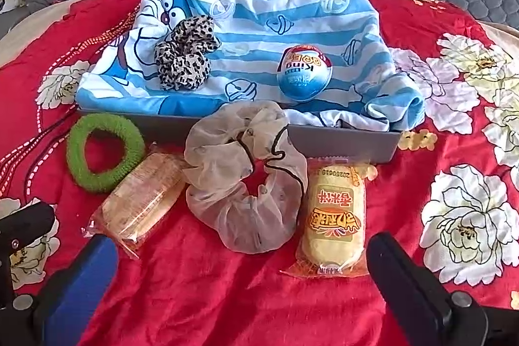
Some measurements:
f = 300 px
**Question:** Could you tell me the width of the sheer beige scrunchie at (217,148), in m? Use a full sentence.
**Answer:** Edge to edge, the sheer beige scrunchie at (217,148) spans 0.08 m.

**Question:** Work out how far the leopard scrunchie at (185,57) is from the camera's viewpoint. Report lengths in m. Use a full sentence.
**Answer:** In camera coordinates, the leopard scrunchie at (185,57) has a depth of 0.31 m.

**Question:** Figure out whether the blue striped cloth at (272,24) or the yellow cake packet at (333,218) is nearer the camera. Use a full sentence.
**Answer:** Out of the yellow cake packet at (333,218) and the blue striped cloth at (272,24), closest to the camera is the yellow cake packet.

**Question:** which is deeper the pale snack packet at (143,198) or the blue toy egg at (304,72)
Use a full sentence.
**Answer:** In this photo, of the pale snack packet at (143,198) and the blue toy egg at (304,72), the more distant one is the blue toy egg.

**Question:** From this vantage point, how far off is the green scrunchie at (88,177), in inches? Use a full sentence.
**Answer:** The camera is separated from the green scrunchie at (88,177) by 10 in.

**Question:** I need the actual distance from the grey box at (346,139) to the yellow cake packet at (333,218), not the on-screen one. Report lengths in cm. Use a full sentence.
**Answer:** The estimated distance from the yellow cake packet at (333,218) to the grey box at (346,139) is 7 cm.

